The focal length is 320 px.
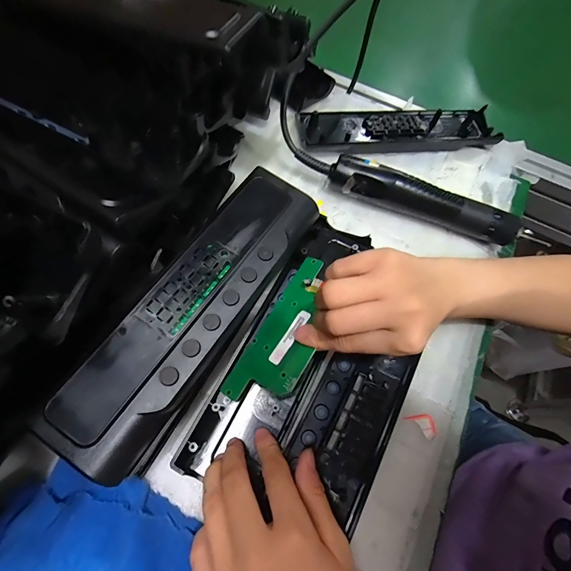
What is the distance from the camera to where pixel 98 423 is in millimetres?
194

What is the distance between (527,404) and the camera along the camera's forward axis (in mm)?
1016

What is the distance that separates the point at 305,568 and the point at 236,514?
0.150 feet

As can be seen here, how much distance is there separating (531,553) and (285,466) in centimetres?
19.7

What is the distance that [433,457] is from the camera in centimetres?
26.1

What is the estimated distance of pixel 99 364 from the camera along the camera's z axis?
0.670 feet

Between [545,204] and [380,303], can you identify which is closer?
[380,303]

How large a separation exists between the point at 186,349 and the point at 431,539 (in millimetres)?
231

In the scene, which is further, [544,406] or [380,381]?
[544,406]

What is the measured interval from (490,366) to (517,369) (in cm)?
6.9

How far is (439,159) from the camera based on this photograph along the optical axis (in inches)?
15.33

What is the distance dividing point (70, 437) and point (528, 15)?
1228 millimetres

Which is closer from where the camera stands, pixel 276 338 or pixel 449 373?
pixel 276 338

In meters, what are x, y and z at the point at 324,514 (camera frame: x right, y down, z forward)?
(0.025, 0.146, 0.205)

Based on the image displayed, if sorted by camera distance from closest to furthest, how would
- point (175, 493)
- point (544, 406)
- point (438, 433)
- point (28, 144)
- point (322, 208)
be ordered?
point (28, 144)
point (175, 493)
point (438, 433)
point (322, 208)
point (544, 406)

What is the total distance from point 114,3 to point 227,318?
23.1 cm

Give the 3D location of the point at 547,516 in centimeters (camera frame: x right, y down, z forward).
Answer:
(19.4, 17.2, 23.9)

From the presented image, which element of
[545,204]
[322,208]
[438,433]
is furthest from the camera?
[545,204]

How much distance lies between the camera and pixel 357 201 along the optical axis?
0.351 m

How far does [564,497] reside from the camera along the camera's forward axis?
234 millimetres

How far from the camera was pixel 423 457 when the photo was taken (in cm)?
26.0

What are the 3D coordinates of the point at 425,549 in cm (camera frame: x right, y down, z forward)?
(10.4, 19.6, 23.8)

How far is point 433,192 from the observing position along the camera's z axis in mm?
328
